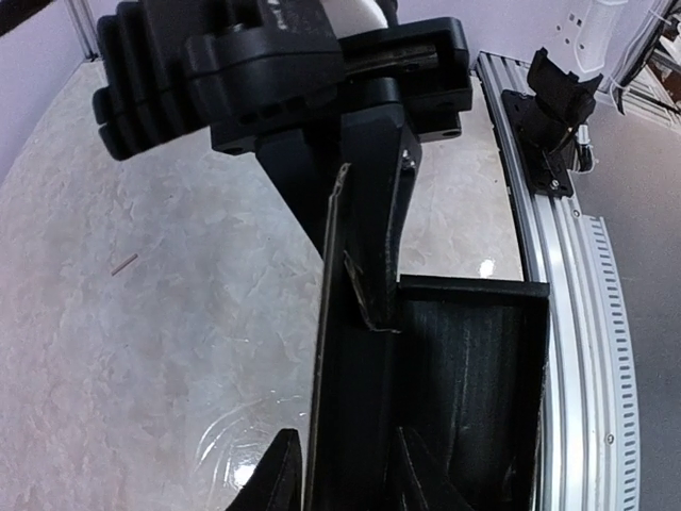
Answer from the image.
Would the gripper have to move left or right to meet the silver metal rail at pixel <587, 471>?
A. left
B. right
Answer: B
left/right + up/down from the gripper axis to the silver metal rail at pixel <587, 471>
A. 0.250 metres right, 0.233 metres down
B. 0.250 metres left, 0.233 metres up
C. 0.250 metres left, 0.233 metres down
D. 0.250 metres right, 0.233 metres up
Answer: A
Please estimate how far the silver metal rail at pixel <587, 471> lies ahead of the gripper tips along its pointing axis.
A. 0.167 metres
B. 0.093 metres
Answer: B
